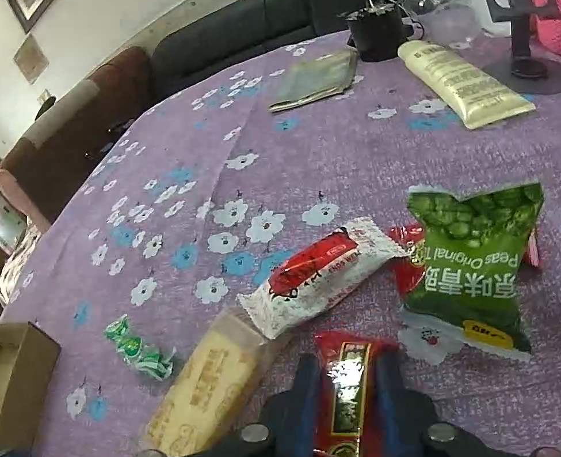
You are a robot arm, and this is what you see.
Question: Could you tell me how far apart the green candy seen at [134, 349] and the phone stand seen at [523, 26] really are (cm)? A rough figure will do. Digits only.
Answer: 35

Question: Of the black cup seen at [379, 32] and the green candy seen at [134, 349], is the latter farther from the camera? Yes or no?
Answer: no

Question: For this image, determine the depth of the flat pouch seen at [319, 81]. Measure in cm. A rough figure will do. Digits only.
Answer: 34

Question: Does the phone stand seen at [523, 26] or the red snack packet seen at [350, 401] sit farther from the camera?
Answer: phone stand

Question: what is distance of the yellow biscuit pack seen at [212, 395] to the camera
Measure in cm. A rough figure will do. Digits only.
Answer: 14

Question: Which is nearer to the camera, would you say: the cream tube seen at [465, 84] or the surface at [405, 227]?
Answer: surface at [405, 227]

